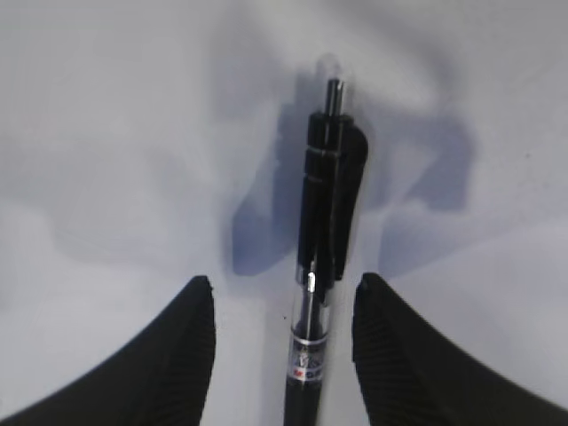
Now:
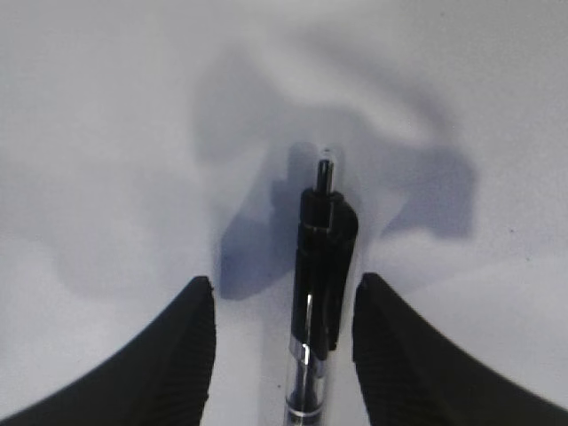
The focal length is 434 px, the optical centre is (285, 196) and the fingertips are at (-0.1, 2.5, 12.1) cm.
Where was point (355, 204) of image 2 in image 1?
[365, 128]
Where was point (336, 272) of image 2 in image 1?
[344, 198]
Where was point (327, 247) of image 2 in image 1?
[336, 172]
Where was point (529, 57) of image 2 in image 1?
out of view
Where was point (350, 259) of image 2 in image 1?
[358, 186]
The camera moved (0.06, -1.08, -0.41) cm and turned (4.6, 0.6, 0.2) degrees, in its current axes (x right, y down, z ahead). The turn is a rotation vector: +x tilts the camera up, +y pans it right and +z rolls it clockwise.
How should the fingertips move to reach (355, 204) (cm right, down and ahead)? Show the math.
Match in image 1: (365, 128)
Lens distortion: small
Without the rotation = (365, 128) rotated by (-4.6, -0.6, -0.2) degrees = (359, 163)
Parallax in y = 163 - 204 = -41 px
Pixels from centre = 163 - 196 = -33 px
Depth = (focal length * move down - pixels from centre * move ahead) / parallax = (434 * (-1.08) - (-33) * (-0.41)) / (-41) = (-468.72 - 13.53) / (-41) = -482.25 / (-41) = 11.8 cm
Right of the camera = (x - centre x) * depth / focal length = (355 - 285) * 11.8 / 434 = 1.9 cm
Down from the camera = (y - centre y) * depth / focal length = (204 - 196) * 11.8 / 434 = 0.2 cm
From the fingertips = (right, down, depth) - fingertips = (1.9, 0.2, 11.8) - (-0.1, 2.5, 12.1) = (2.0, -2.3, -0.3) cm
Would closing now pinch that exact spot? no
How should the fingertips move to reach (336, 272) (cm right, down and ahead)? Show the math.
Match in image 1: (344, 198)
Lens distortion: small
Without the rotation = (344, 198) rotated by (-4.6, -0.6, -0.2) degrees = (340, 233)
Parallax in y = 233 - 272 = -39 px
Pixels from centre = 233 - 196 = 37 px
Depth = (focal length * move down - pixels from centre * move ahead) / parallax = (434 * (-1.08) - 37 * (-0.41)) / (-39) = (-468.72 - (-15.17)) / (-39) = -453.55 / (-39) = 11.6 cm
Right of the camera = (x - centre x) * depth / focal length = (336 - 285) * 11.6 / 434 = 1.4 cm
Down from the camera = (y - centre y) * depth / focal length = (272 - 196) * 11.6 / 434 = 2.0 cm
From the fingertips = (right, down, depth) - fingertips = (1.4, 2.0, 11.6) - (-0.1, 2.5, 12.1) = (1.5, -0.5, -0.5) cm
Would closing now pinch that exact spot? yes
